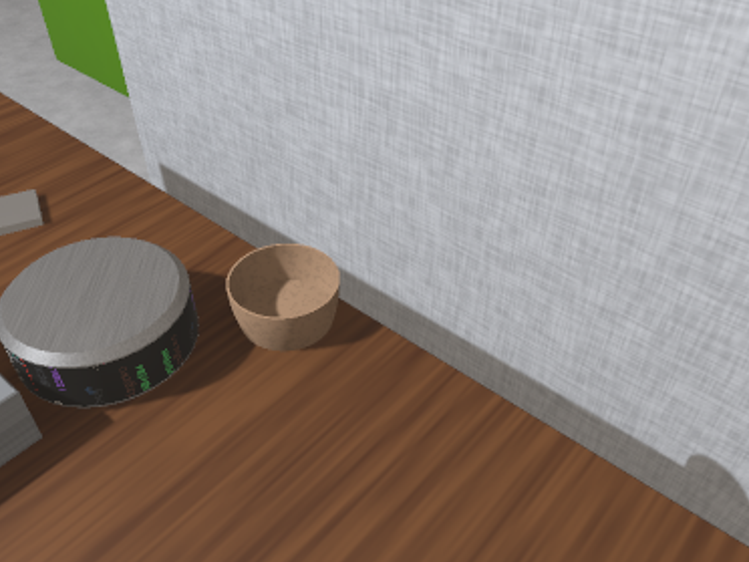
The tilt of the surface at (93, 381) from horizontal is 90 deg.
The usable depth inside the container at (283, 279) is 2.1cm.
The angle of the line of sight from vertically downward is 48 deg.
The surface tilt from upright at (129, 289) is 90 deg.
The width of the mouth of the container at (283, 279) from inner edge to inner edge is 5.2cm.
